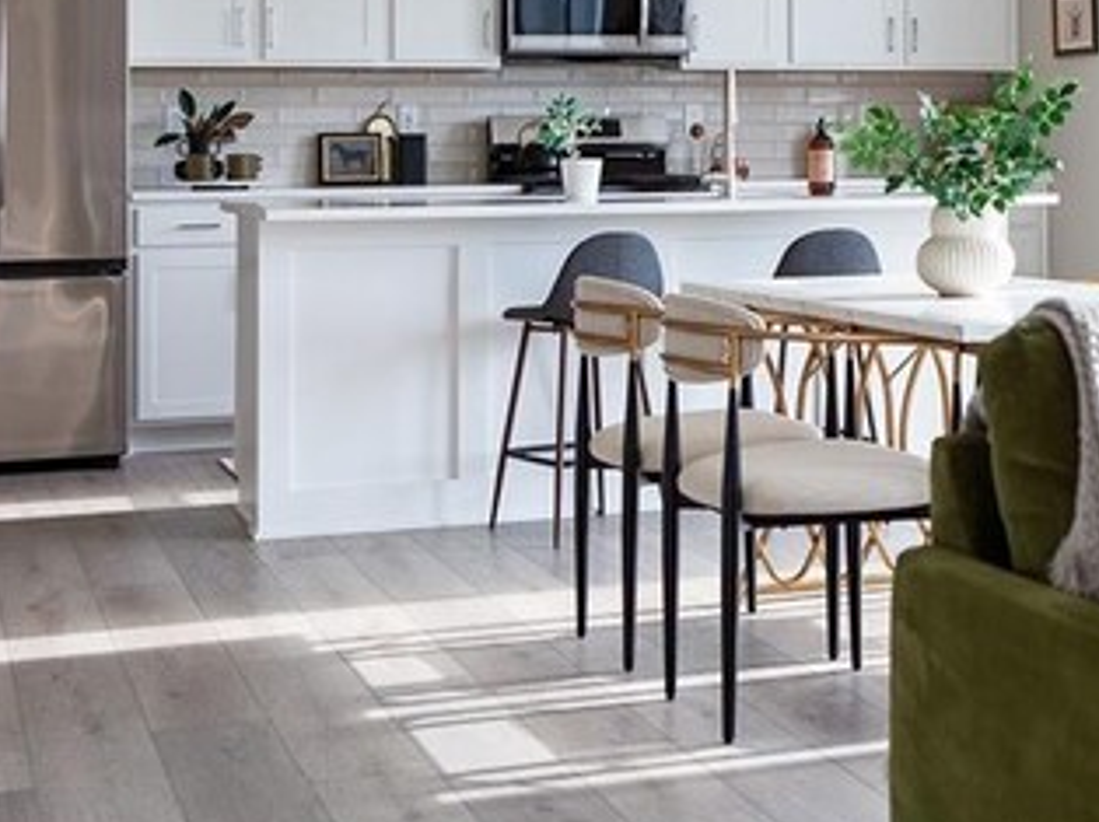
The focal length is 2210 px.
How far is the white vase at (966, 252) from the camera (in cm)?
475.4
